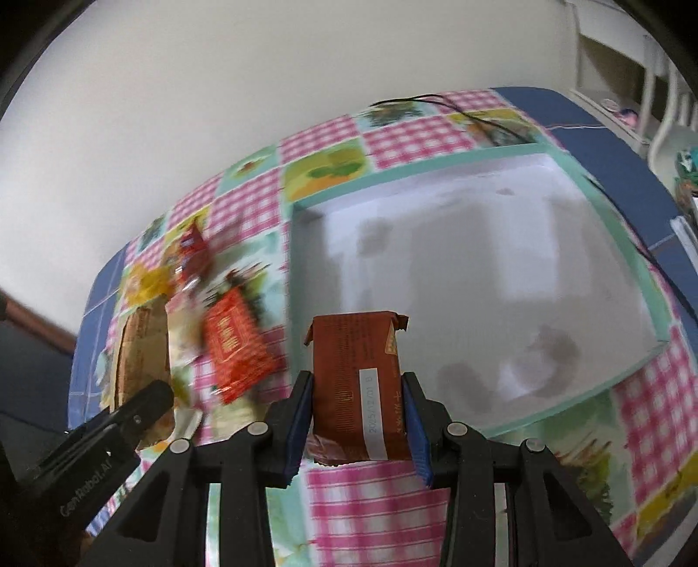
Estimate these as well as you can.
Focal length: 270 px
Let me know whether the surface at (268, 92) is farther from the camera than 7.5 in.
yes
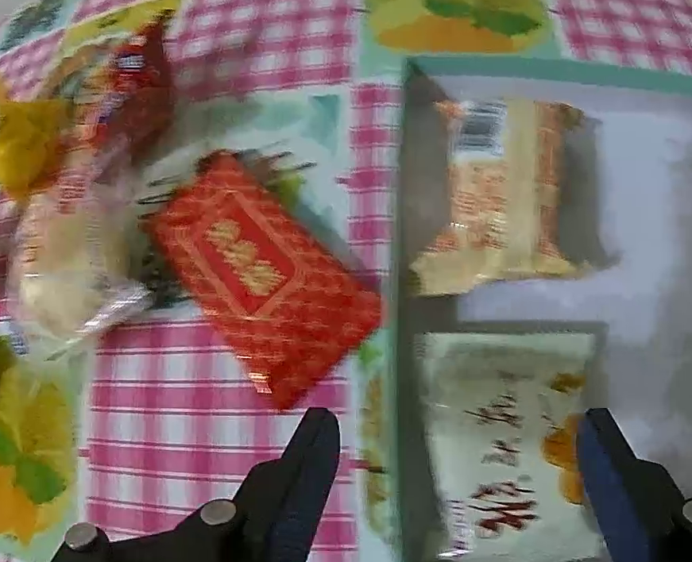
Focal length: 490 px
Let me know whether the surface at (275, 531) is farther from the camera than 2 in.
yes
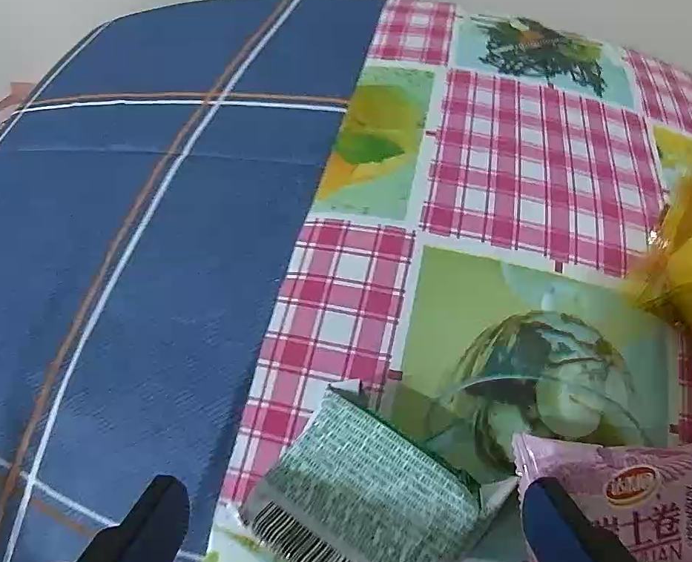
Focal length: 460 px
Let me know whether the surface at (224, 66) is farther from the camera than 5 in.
yes
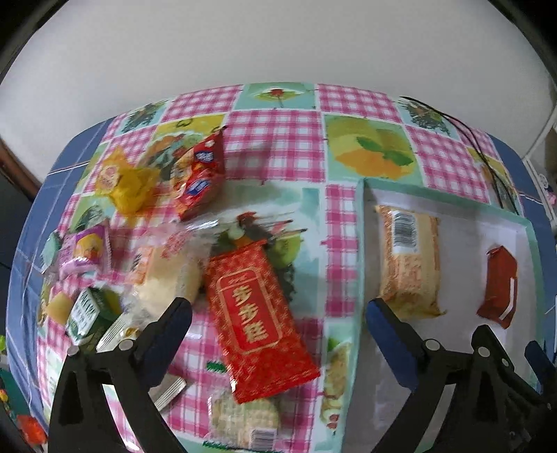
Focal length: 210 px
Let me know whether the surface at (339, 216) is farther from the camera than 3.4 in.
yes
